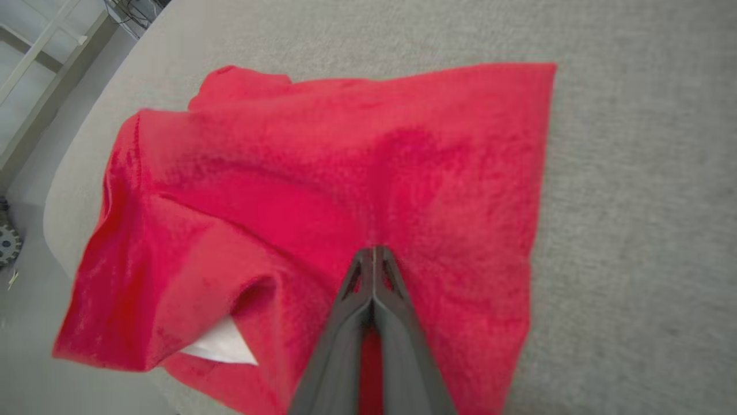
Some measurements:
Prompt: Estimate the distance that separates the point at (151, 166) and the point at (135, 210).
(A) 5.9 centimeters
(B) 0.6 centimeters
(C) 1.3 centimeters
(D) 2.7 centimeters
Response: D

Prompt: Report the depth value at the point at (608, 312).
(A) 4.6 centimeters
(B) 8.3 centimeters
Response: B

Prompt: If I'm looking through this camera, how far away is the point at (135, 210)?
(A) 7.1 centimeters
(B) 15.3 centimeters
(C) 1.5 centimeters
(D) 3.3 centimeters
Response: B

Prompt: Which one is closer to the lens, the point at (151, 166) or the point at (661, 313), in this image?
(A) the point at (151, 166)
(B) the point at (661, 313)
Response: B

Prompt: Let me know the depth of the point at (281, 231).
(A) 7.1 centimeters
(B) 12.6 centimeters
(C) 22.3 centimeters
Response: B

